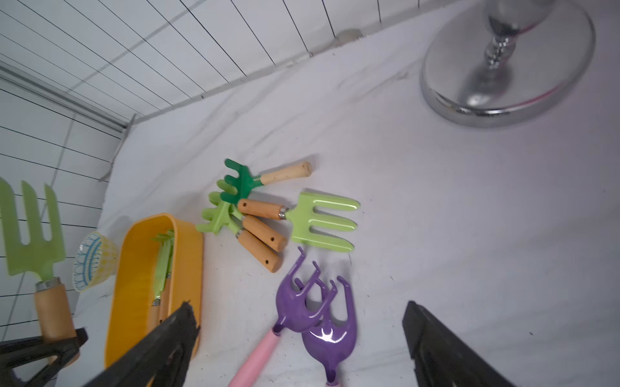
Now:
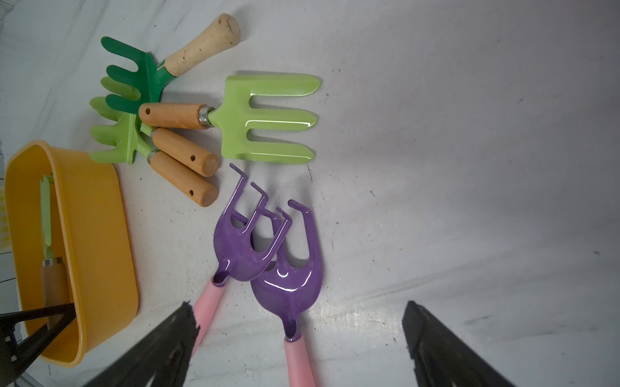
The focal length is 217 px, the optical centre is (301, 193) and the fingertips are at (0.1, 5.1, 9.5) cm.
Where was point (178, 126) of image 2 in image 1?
[262, 216]
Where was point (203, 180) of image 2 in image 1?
[274, 254]
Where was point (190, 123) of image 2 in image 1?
[272, 215]
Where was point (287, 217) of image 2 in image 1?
[335, 288]
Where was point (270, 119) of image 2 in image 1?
[325, 221]
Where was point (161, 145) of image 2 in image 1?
[248, 227]
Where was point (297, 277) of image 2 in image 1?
[338, 332]
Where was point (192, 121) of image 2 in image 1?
[274, 215]
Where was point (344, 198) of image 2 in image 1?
[372, 279]
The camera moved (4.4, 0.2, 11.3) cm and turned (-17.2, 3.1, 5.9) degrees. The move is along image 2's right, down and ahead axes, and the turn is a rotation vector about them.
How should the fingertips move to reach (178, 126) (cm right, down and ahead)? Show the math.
Match in image 1: (262, 216)
Lens distortion: small
With the camera's turn undone = (262, 216) rotated by (17.2, -3.1, -5.9) degrees = (248, 155)
Shift in x = 248 − 178 = 70 px
Pixels from centre = 248 − 301 = -53 px
Depth = (focal length × move right − pixels from centre × move ahead) / shift = (217 × 4.4 − (-53) × 11.3) / 70 = (954.8 − (-598.9)) / 70 = 1553.7 / 70 = 22.2 cm
Right of the camera ≈ -12.7 cm
Down from the camera ≈ -6.4 cm
From the fingertips = (right, down, depth) − fingertips = (-12.7, -6.4, 22.2) − (0.1, 5.1, 9.5) = (-12.8, -11.5, 12.7) cm
Is that point where the fingertips would close? no
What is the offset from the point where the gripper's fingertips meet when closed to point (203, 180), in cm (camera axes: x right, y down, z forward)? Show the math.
Match in image 1: (274, 254)
Lens distortion: small
With the camera's turn undone = (274, 254) rotated by (17.2, -3.1, -5.9) degrees = (266, 191)
Shift in x = 266 − 203 = 63 px
Pixels from centre = 266 − 301 = -35 px
Depth = (focal length × move right − pixels from centre × move ahead) / shift = (217 × 4.4 − (-35) × 11.3) / 63 = (954.8 − (-395.5)) / 63 = 1350.3 / 63 = 21.4 cm
Right of the camera = (x − centre x) × depth / focal length = (203 − 301) × 21.4 / 217 = -9.7 cm
Down from the camera = (y − centre y) × depth / focal length = (180 − 193) × 21.4 / 217 = -1.3 cm
From the fingertips = (right, down, depth) − fingertips = (-9.7, -1.3, 21.4) − (0.1, 5.1, 9.5) = (-9.8, -6.4, 11.9) cm
Is that point where the fingertips would close? no
